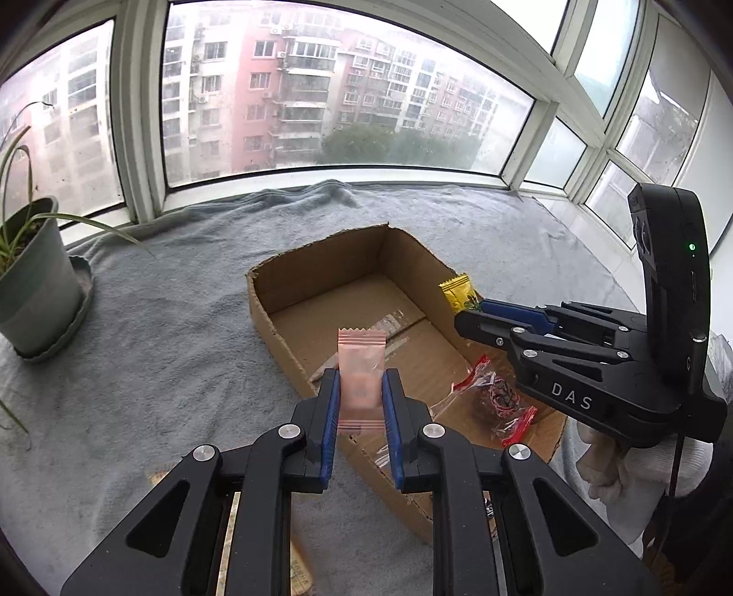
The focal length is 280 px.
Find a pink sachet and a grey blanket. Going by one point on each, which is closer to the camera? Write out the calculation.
Pink sachet: pixel (360, 346), depth ≈ 12.8 cm
Grey blanket: pixel (166, 369), depth ≈ 19.5 cm
Comparison: 12.8 < 19.5
Closer to the camera: pink sachet
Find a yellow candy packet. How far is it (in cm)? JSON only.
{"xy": [462, 296], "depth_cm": 18.6}
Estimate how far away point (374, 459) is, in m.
0.19
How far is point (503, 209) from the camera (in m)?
0.59
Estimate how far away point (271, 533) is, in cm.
4.1
